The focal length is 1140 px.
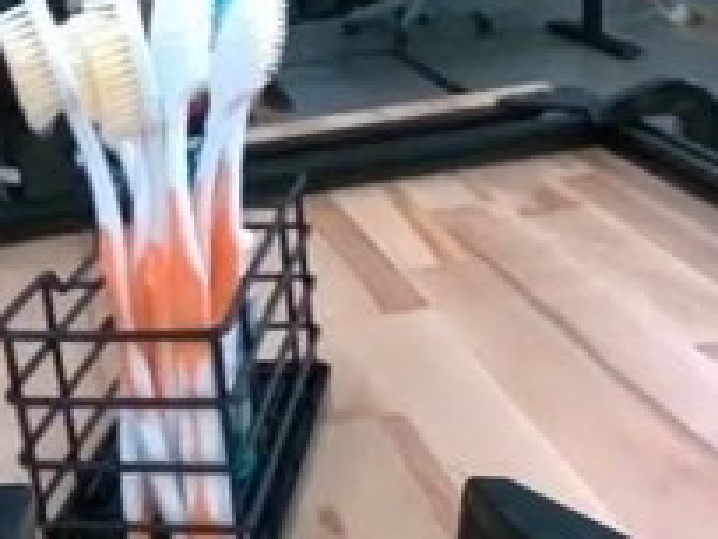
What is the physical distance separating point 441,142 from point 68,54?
0.52m

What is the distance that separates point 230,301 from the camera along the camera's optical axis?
331mm

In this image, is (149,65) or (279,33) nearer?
(149,65)

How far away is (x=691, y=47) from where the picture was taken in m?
4.32

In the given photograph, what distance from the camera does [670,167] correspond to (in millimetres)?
729

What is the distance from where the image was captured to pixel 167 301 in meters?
0.32

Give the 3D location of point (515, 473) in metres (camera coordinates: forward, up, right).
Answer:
(0.430, -0.075, 0.055)

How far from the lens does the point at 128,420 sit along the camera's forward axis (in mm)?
337

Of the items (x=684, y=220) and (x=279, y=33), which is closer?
(x=279, y=33)

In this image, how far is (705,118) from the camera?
30.92 inches

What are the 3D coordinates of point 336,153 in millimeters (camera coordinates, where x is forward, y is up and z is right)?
(786, 78, -19)

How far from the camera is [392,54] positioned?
4.58m

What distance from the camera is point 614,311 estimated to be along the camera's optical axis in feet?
1.83

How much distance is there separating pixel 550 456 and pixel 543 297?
147mm

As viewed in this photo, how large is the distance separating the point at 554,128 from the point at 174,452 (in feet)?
1.68

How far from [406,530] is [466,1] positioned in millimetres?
4597

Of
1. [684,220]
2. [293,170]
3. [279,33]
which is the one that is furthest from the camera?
[293,170]
